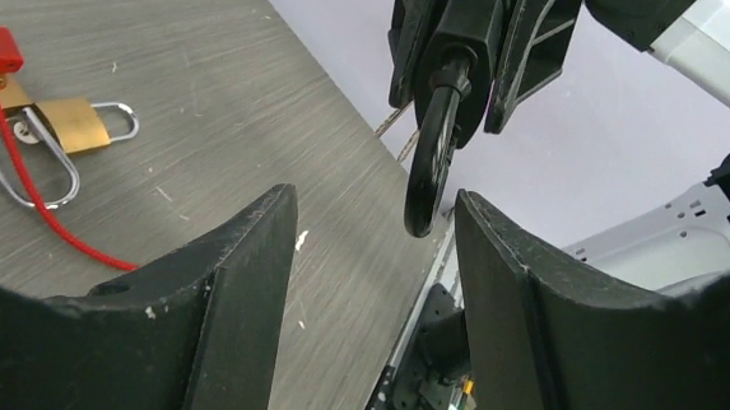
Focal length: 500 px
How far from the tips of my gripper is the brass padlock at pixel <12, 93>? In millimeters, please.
Estimated at 348 mm.
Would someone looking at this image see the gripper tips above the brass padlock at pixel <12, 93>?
No.
